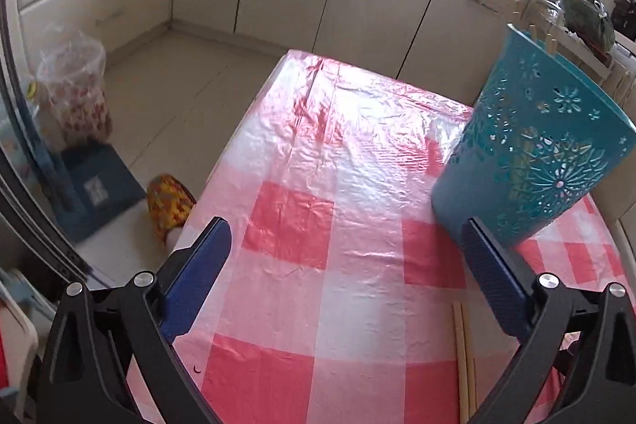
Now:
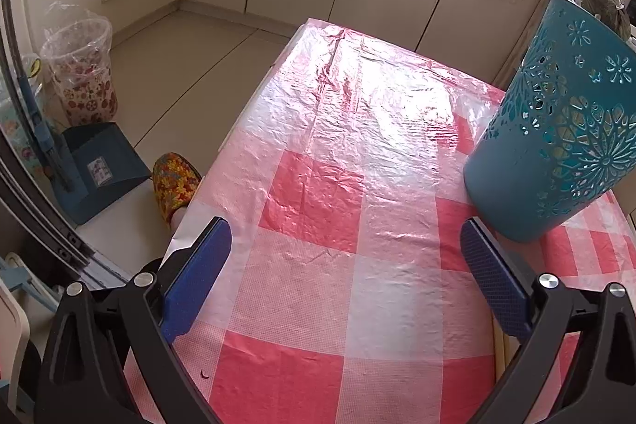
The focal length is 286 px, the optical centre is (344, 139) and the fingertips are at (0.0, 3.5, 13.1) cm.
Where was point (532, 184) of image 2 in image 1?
[491, 206]
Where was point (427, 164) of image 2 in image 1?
[395, 189]
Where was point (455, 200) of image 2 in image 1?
[421, 221]
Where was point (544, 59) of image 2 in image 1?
[498, 90]
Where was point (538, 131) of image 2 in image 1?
[493, 159]
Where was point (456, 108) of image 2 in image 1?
[428, 132]
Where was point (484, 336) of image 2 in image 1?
[446, 343]
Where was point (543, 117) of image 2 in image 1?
[496, 146]
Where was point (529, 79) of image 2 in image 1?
[485, 110]
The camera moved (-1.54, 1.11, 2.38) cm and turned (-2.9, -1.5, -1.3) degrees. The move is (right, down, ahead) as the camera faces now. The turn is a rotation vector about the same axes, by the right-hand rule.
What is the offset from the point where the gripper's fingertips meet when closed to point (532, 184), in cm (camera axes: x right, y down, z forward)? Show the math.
Match in image 1: (491, 206)
Lens distortion: too large to triangulate
Depth by eye ≈ 15.5 cm
Right of the camera ≈ 12.2 cm
Down from the camera ≈ 2.9 cm
Offset = (right, down, depth) - fingertips = (12.2, 2.9, 15.5) - (0.0, 3.5, 13.1) = (12.2, -0.6, 2.4) cm
Between the fingers? no
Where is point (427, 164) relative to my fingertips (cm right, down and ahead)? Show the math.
Match in image 1: (395, 189)
Lens distortion: small
With the camera's turn undone = (395, 189) rotated by (2.9, 1.5, 1.3) degrees = (401, 176)
Disparity in x = 401 - 427 = -26 px
Pixels from centre = 401 - 344 = 57 px
Depth = (focal length · move right - pixels from centre · move ahead) / disparity = (286 · (-1.54) - 57 · 2.38) / (-26) = (-440.44 - 135.66) / (-26) = -576.1 / (-26) = 22.2 cm
Right of the camera ≈ 6.7 cm
Down from the camera ≈ 2.0 cm
Offset = (right, down, depth) - fingertips = (6.7, 2.0, 22.2) - (0.0, 3.5, 13.1) = (6.7, -1.5, 9.1) cm
Between the fingers? no
